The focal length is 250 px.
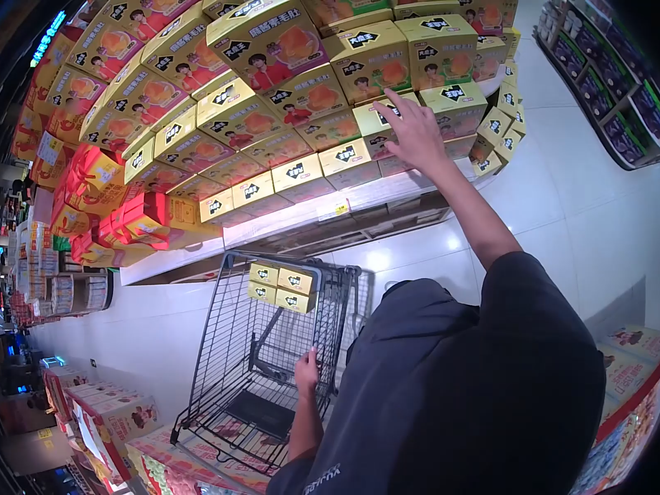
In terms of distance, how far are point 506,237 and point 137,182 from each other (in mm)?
747

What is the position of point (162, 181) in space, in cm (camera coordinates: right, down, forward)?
(-39.8, -16.1, 49.8)

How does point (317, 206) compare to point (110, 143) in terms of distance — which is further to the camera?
point (317, 206)

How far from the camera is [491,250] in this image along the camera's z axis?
1.149ft

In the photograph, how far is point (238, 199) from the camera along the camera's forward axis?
0.631m

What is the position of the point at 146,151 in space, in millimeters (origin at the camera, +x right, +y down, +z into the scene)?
(-390, -211, 409)

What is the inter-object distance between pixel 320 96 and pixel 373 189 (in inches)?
13.27

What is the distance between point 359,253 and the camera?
4.804 feet

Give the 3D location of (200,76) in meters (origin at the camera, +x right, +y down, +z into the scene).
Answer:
(-0.221, -0.306, 0.328)

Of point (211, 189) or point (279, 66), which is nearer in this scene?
point (279, 66)

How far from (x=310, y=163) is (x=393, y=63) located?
31.4cm

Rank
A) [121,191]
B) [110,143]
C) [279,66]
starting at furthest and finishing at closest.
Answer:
[121,191]
[110,143]
[279,66]

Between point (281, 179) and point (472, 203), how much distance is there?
435 millimetres

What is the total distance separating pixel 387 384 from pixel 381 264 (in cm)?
123.7

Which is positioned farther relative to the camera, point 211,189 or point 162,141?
point 211,189

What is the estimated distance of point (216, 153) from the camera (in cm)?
46.7

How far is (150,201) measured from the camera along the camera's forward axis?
51.7cm

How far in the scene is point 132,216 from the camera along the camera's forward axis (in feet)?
1.649

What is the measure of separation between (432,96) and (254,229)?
2.008 feet

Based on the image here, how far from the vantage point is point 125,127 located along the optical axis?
13.89 inches

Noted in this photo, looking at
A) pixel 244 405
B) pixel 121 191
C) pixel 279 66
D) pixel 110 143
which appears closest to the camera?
pixel 279 66

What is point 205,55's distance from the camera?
28.3cm

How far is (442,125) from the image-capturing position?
1.395 feet
